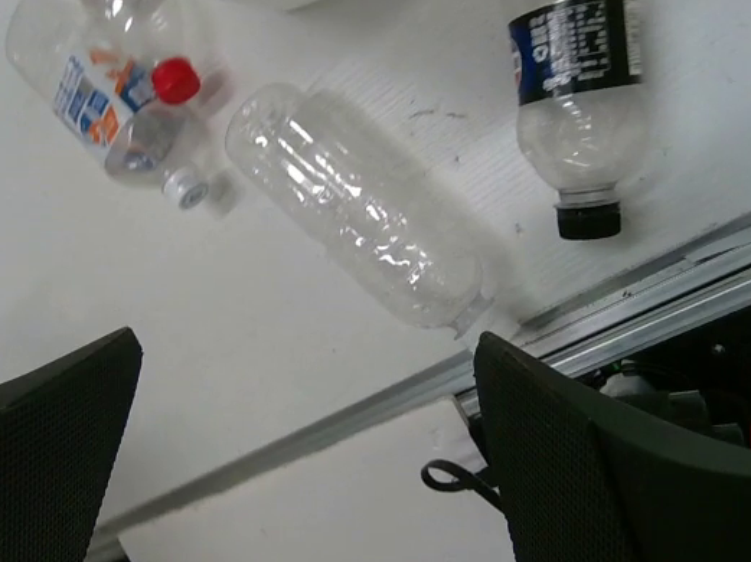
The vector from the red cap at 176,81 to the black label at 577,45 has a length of 26 centimeters.
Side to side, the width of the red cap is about 3 centimeters.
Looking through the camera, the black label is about 25 centimeters away.
